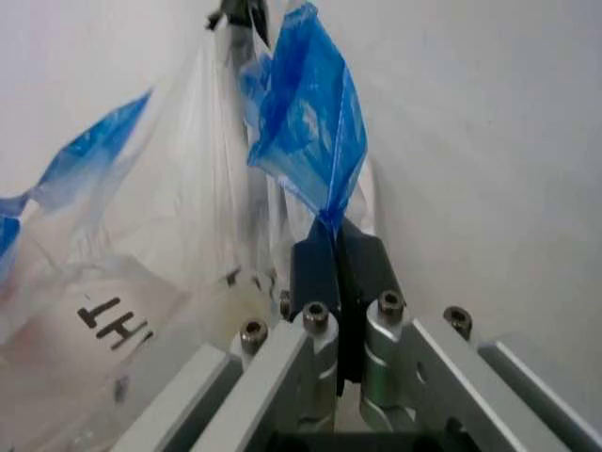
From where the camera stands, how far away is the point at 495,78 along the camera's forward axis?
260 millimetres

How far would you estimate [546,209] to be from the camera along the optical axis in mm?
273

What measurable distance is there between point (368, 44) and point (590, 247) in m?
0.24

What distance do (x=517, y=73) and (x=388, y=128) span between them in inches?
4.35

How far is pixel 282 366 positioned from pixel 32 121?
70.3cm

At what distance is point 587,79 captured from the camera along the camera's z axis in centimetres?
23.8

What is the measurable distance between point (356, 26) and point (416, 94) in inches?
2.95

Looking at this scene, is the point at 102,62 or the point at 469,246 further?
the point at 102,62

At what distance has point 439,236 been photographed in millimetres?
319

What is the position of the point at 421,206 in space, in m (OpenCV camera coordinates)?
(0.130, -0.018, 0.318)

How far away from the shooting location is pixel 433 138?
0.965 ft

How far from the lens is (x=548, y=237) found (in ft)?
0.91

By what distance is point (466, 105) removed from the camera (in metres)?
0.28

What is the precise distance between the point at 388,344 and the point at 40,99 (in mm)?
675

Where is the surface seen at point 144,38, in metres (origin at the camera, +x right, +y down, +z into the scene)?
(-0.201, -0.189, 0.400)

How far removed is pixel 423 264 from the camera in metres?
0.34

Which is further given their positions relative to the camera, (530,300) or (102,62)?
(102,62)

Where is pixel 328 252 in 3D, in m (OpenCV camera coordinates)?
(0.012, 0.007, 0.115)

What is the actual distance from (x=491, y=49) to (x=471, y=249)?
0.461 feet

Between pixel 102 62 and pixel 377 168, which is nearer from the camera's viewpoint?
pixel 377 168

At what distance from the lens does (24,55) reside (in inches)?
19.99
